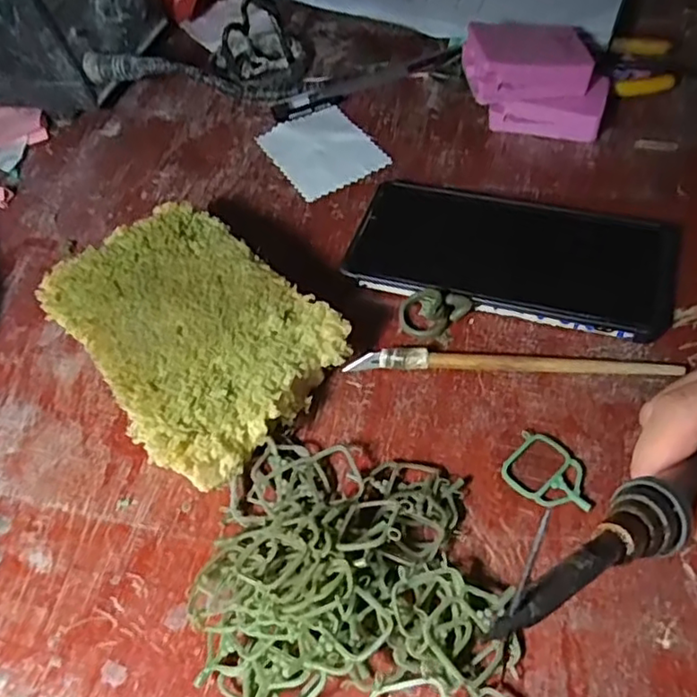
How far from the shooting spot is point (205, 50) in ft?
1.692

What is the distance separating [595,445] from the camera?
265mm

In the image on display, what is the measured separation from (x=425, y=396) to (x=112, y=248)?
0.560 ft

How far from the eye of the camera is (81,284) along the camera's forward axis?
0.311m

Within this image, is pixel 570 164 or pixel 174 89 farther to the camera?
pixel 174 89

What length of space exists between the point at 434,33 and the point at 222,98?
16.0 centimetres

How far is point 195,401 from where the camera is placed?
0.874ft

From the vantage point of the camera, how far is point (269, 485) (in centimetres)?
27.2

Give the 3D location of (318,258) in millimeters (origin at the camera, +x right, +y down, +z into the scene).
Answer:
(-16, -50, 355)

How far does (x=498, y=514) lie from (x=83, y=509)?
0.180m

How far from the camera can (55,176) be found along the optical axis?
1.423 ft

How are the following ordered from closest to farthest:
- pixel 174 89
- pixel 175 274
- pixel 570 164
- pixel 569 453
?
pixel 569 453 < pixel 175 274 < pixel 570 164 < pixel 174 89

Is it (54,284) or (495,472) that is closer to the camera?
(495,472)

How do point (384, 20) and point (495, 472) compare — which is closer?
point (495, 472)

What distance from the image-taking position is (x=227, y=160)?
1.394 ft

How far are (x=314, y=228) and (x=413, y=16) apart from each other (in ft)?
0.667

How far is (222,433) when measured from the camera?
26.0 centimetres

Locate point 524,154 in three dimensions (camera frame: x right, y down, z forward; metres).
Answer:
(0.113, -0.123, 0.397)

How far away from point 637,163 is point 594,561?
0.974ft

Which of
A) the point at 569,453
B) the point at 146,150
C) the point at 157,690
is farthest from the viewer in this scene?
the point at 146,150

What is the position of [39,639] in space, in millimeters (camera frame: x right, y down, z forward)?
(-120, 114, 254)

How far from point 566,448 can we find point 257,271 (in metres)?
0.161

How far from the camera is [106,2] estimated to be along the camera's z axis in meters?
0.447
